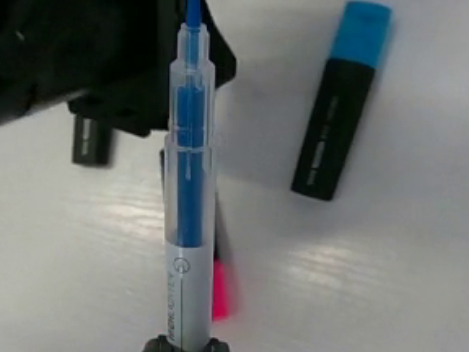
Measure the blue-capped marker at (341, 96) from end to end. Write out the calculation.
Physical span ~ 10.4 cm
Edges: (308, 196), (372, 4)
Span in the image = sqrt((372 - 308)**2 + (196 - 4)**2) = 202 px
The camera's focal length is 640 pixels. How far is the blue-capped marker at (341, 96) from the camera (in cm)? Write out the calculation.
Distance from the camera = focal length * physical span / span in the image = 640 * 10.4 / 202 = 33.0 cm
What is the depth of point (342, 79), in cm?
33.2
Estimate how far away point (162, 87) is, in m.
0.257
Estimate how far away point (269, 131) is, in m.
0.361
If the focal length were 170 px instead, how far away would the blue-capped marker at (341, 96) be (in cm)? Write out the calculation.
Distance from the camera = focal length * physical span / span in the image = 170 * 10.4 / 202 = 8.8 cm
